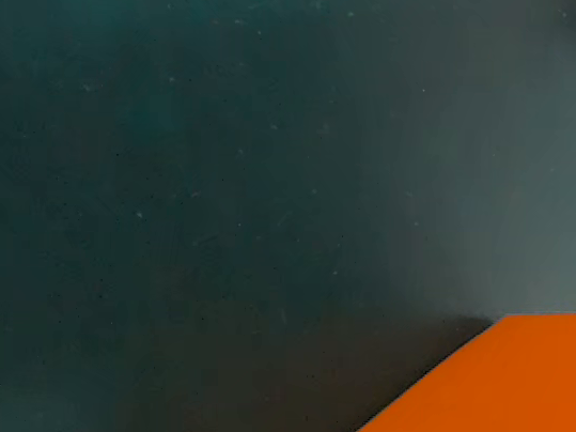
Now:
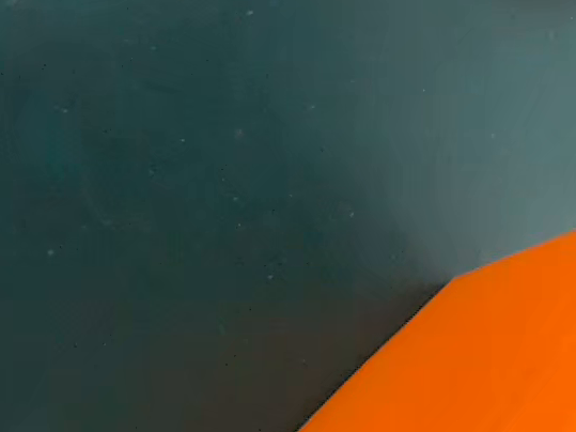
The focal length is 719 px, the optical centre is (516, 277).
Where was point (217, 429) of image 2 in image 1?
[266, 414]
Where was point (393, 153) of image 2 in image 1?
[462, 171]
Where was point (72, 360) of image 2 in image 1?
[143, 324]
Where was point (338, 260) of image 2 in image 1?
[398, 266]
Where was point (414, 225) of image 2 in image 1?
[471, 243]
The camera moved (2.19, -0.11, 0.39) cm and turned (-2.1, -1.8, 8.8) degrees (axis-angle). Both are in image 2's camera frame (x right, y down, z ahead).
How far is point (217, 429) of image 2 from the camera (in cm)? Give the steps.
Same point in image 1: (266, 414)
Lens distortion: small, but non-square pixels can throw off triangulation
Depth by eye ≈ 17.3 cm
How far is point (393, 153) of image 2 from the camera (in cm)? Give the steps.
Same point in image 1: (462, 171)
Lens distortion: small, but non-square pixels can throw off triangulation
Depth by eye ≈ 21.5 cm
